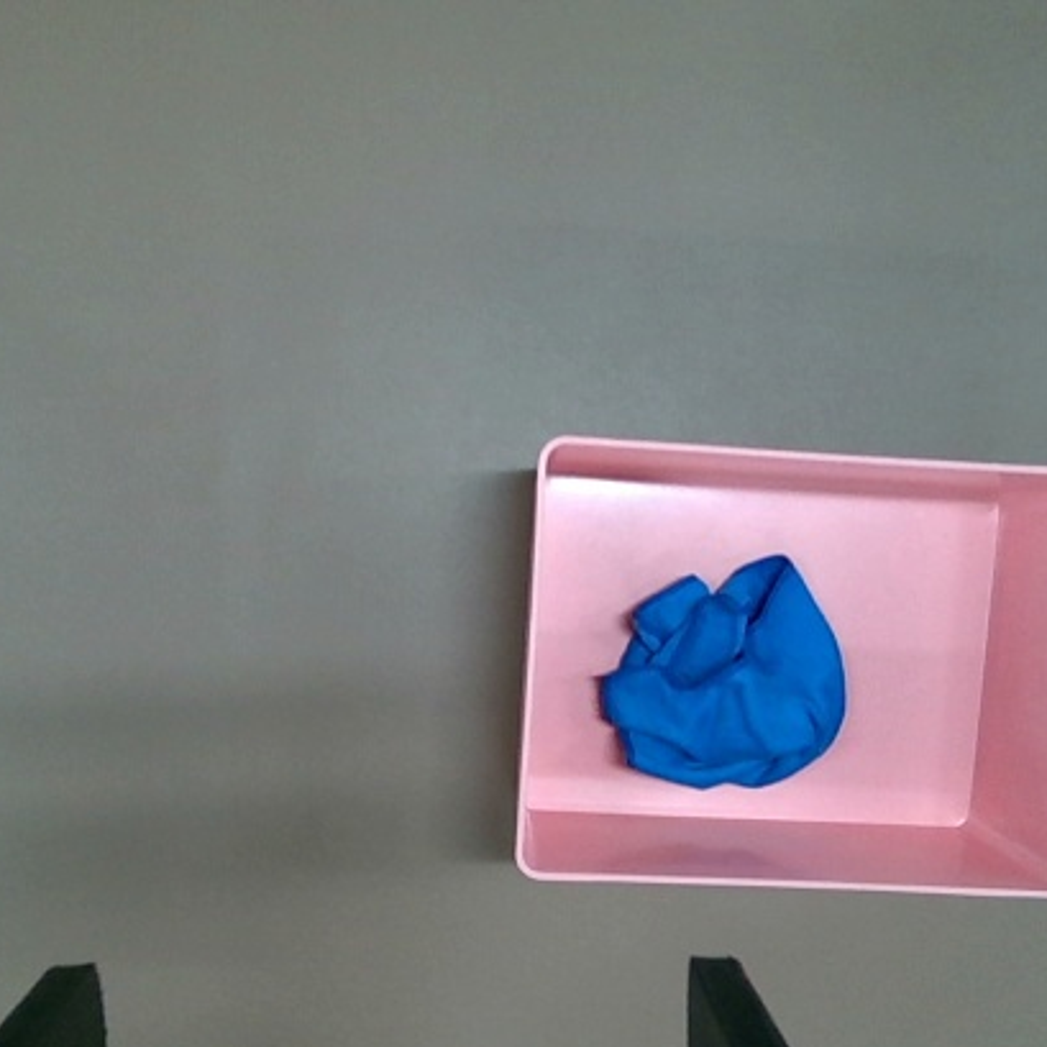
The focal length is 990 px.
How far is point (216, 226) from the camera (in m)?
0.61
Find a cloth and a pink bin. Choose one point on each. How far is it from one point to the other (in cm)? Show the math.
Cloth: pixel (730, 674), depth ≈ 60.9 cm
Pink bin: pixel (815, 861), depth ≈ 58.9 cm
Gap in the image plane ≈ 12.0 cm
Depth gap = 60.9 − 58.9 = 2.0 cm
Total distance = √(gap in the image plane² + depth gap²) = √(12.0² + 2.0²) = 12.2 cm
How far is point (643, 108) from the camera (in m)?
0.61
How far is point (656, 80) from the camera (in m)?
0.60
